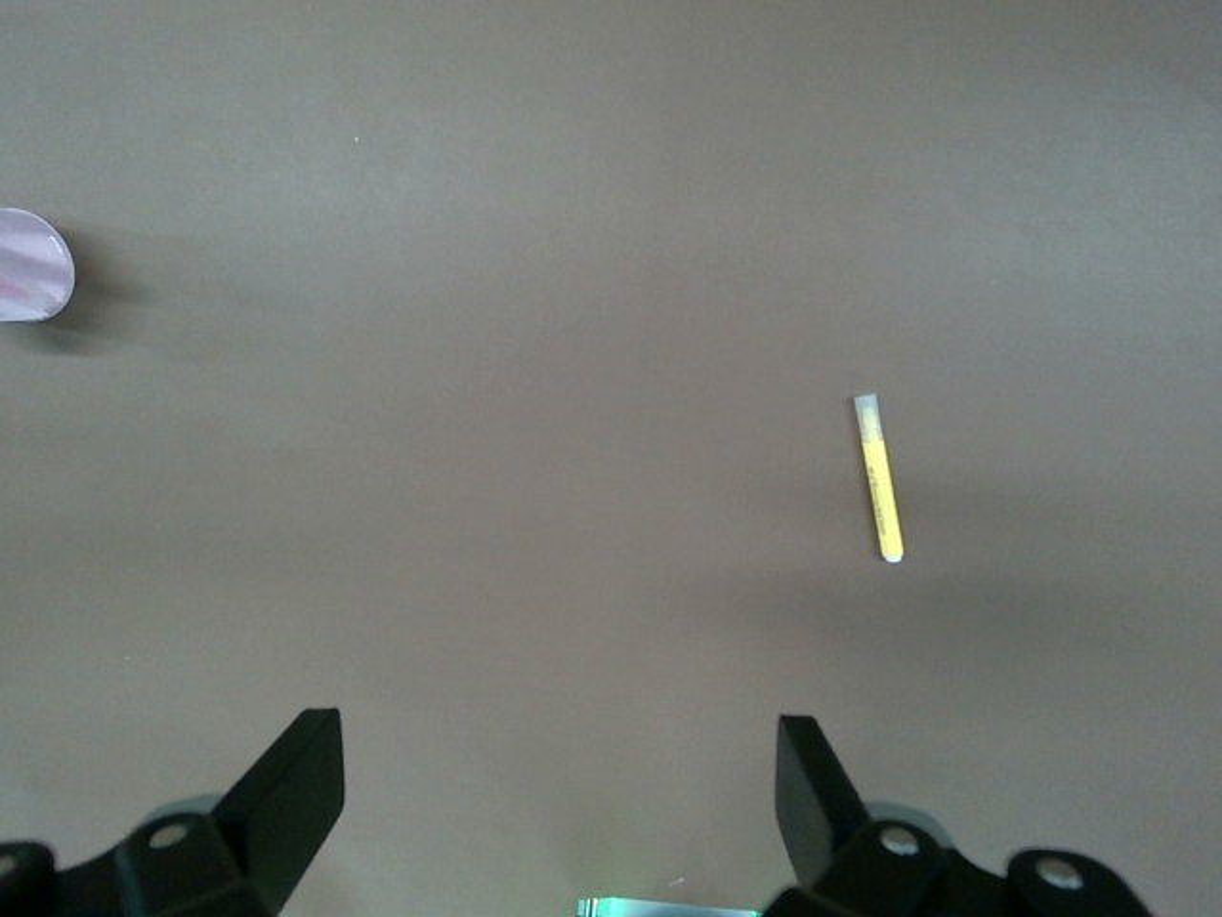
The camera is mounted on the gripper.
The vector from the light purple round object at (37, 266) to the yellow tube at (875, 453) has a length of 62.2 centimeters.
